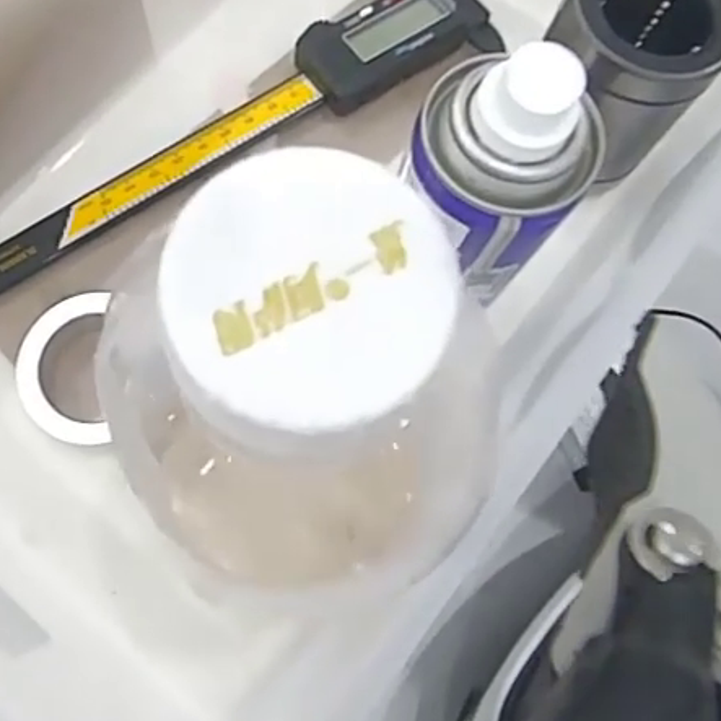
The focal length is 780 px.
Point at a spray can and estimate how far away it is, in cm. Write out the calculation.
Position in the image: (505, 152)
Opposite edges: (430, 92), (567, 212)
Size in pixels = sqrt((567 - 430)^2 + (212 - 92)^2) = 182 px
Actual size ≈ 4.3 cm
Distance = focal length * actual size / size in pixels = 780 * 4.3 / 182 = 18.4 cm
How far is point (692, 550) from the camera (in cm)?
8.5
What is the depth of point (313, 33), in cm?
29.1
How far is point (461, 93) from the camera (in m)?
0.181
